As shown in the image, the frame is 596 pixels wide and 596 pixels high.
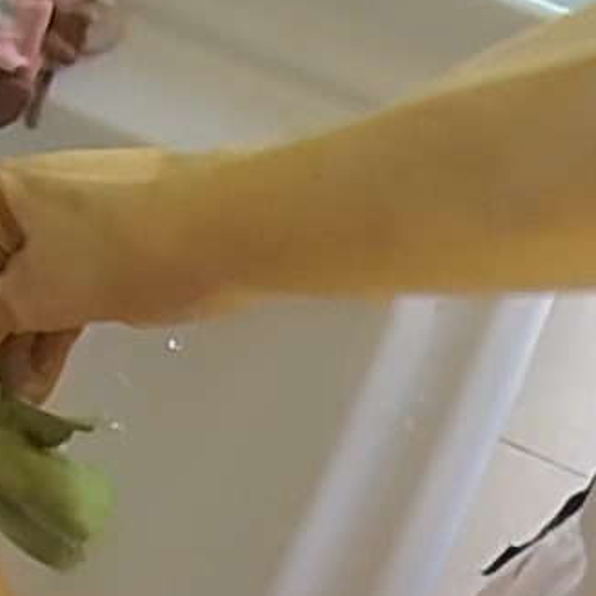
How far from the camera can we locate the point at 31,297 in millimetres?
385

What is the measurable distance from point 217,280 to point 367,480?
0.470 ft

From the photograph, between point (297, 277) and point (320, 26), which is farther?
point (320, 26)

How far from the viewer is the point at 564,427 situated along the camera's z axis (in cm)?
132.6

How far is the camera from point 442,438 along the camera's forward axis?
1.563 feet

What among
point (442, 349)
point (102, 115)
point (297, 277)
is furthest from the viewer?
point (102, 115)

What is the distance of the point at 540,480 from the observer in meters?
1.31

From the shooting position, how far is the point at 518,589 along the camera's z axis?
59.0 centimetres

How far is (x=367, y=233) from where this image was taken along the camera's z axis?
37.5 cm

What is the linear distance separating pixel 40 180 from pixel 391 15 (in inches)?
8.78

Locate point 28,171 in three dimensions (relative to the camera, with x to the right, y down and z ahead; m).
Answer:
(-0.097, -0.045, 0.387)

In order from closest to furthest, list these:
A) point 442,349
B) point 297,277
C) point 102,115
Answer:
point 297,277, point 442,349, point 102,115

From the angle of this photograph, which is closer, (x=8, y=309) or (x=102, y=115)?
(x=8, y=309)

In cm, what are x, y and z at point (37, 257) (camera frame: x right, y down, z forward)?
(-9.3, -1.4, 38.2)

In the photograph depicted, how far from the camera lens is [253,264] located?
38.1cm

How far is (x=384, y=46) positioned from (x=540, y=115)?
0.663 feet

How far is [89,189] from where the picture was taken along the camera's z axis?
0.38m

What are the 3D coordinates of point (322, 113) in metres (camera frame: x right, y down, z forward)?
(0.012, -0.091, 0.549)

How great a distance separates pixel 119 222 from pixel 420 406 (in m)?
0.18

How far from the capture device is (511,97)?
0.35 m

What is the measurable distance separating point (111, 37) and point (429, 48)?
155 mm

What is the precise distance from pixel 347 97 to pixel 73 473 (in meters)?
0.23

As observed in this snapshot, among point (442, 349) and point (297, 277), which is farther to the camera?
point (442, 349)
